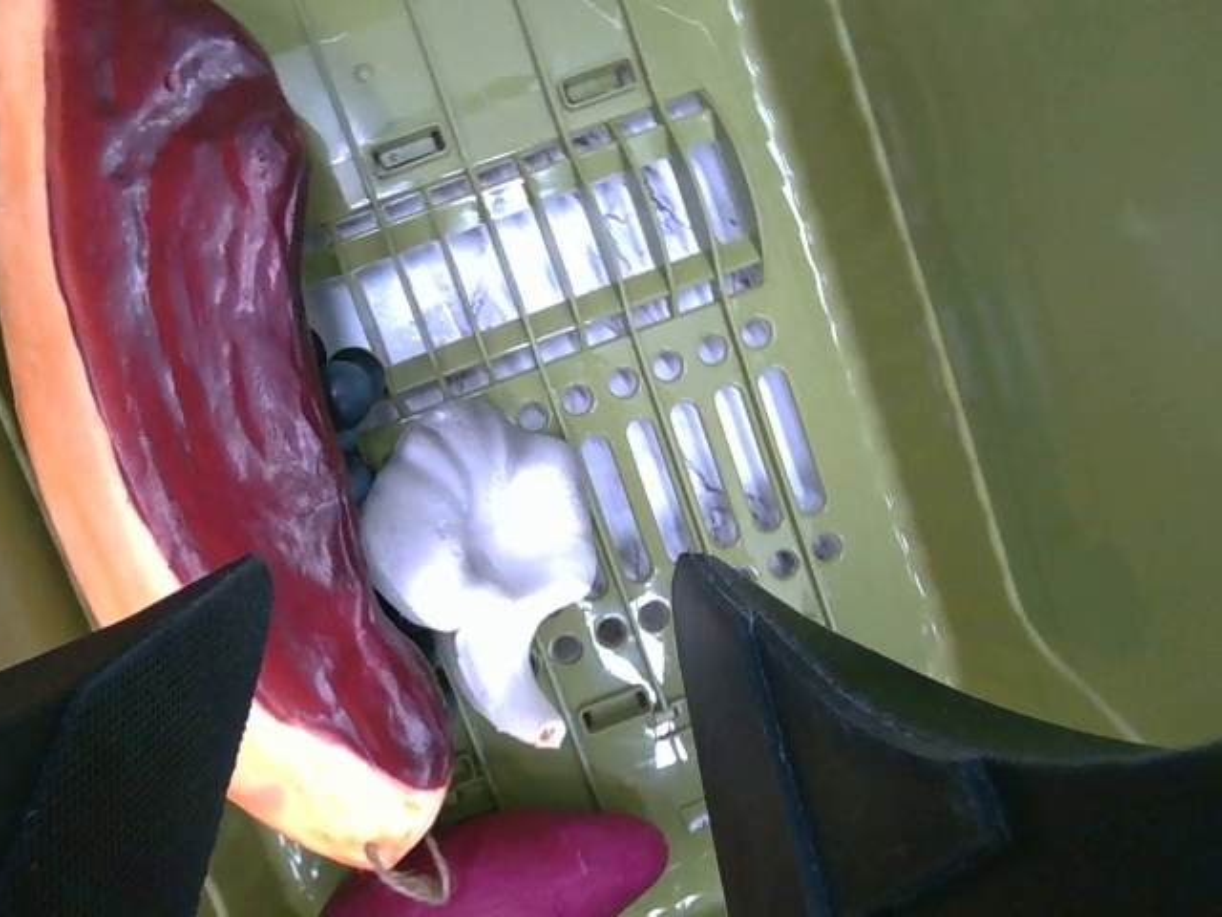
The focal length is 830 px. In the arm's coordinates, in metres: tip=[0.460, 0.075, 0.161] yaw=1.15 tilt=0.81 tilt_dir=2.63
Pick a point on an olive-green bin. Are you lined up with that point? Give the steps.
Olive-green bin: at (894, 239)
Where the gripper would land if it went straight down: (456, 513)
Offset right in the image ≈ 0.127 m
Offset up in the image ≈ 0.078 m
Image right, in the arm's axes = (cos(yaw), sin(yaw)) = (cos(1.15), sin(1.15)) = (0.408, 0.913)
Image up, in the arm's axes = (-sin(yaw), cos(yaw)) = (-0.913, 0.408)
Move = offset right × image right + offset up × image up = 0.127 × (0.408, 0.913) + 0.078 × (-0.913, 0.408) = (-0.019, 0.148) m
New position = tip + move = (0.460, 0.075) + (-0.019, 0.148) = (0.441, 0.223) m
Distance to move = √((-0.019)² + 0.148²) = 0.149 m
Lined up (within 0.02 m)? 0.149 ≥ 0.02, so no
